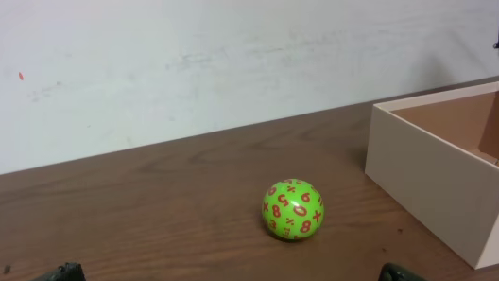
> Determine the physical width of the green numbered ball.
6.3 cm
